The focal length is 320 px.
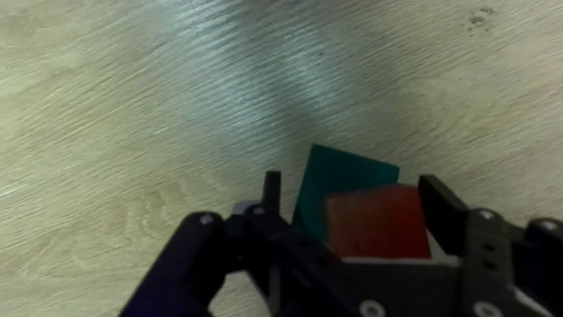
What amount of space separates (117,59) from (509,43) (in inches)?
10.84

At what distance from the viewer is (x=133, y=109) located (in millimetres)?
233

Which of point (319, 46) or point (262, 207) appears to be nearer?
point (262, 207)

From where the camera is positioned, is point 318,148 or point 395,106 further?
point 395,106

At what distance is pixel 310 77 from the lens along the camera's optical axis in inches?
8.92

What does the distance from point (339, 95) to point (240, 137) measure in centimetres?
7.5

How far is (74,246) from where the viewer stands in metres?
0.232

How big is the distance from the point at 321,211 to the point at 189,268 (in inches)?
3.86

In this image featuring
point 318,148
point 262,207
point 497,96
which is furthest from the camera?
point 497,96

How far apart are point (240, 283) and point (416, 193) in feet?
0.458

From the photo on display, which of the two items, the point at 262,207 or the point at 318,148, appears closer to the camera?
the point at 262,207

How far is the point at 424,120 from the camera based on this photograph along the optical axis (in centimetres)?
22.2

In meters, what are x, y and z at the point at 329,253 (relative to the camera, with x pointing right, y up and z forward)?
(0.013, -0.026, 0.090)

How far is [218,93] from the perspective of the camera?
0.230 m

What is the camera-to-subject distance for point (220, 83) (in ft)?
0.755

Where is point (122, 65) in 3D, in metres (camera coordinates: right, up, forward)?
(-0.118, 0.068, 0.234)

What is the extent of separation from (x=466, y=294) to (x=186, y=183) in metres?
0.191

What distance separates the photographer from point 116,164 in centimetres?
23.3

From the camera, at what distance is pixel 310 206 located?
17.7 centimetres

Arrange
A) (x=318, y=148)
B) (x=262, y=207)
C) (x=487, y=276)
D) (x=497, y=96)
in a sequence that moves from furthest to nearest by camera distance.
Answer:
(x=497, y=96) > (x=318, y=148) > (x=262, y=207) > (x=487, y=276)

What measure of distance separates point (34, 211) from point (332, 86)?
0.233m

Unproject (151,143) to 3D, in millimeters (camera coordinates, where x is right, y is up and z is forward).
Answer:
(-95, 11, 232)

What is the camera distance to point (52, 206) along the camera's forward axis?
23.4cm
